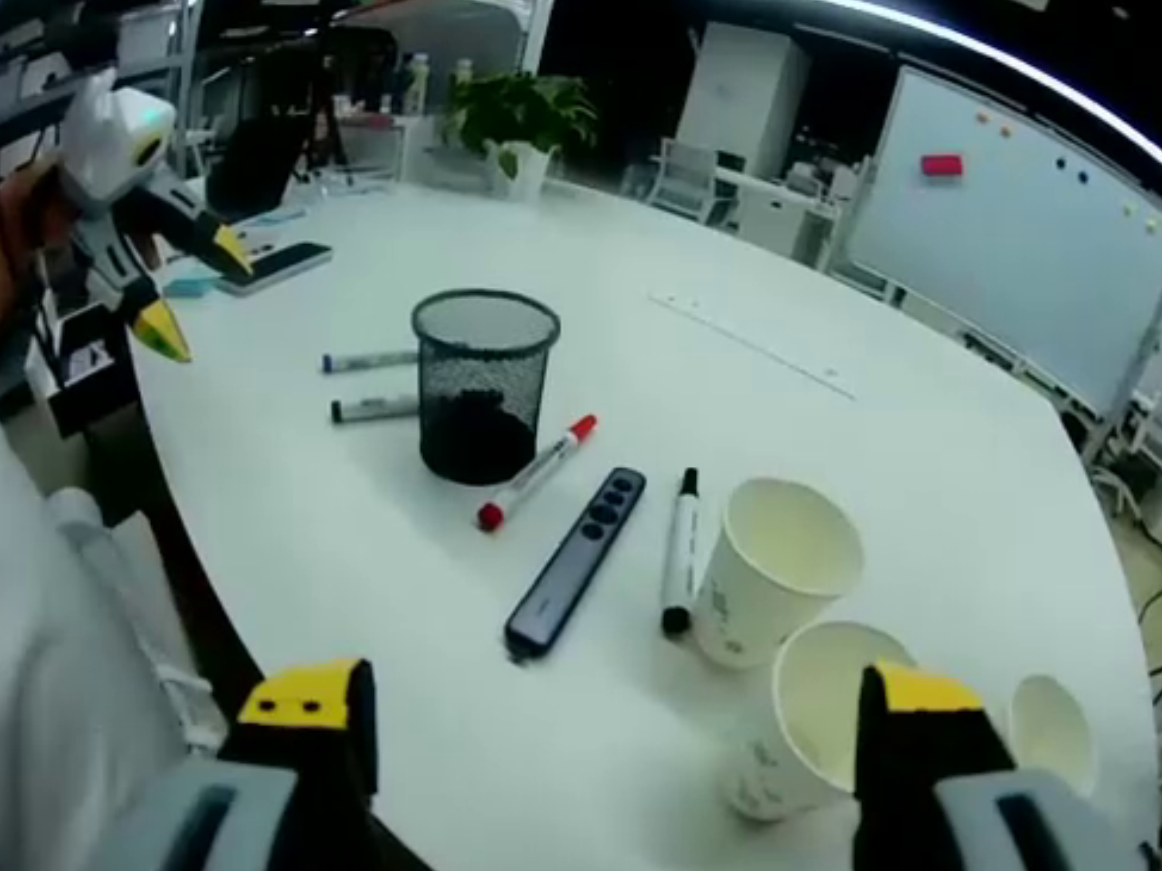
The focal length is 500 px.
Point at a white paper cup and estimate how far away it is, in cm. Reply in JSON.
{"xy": [786, 554], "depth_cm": 24.7}
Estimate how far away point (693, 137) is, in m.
5.380
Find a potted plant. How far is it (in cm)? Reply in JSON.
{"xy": [516, 118], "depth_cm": 89.4}
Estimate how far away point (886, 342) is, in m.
0.773
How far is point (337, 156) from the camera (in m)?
0.946
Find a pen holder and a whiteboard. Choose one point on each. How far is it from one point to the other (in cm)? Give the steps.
Pen holder: at (511, 328), depth ≈ 32.3 cm
Whiteboard: at (984, 244), depth ≈ 96.2 cm
Gap across the image ≈ 106.5 cm
Depth gap = 96.2 - 32.3 = 63.9 cm
Total distance = √(gap across the image² + depth gap²) = √(106.5² + 63.9²) = 124.2 cm
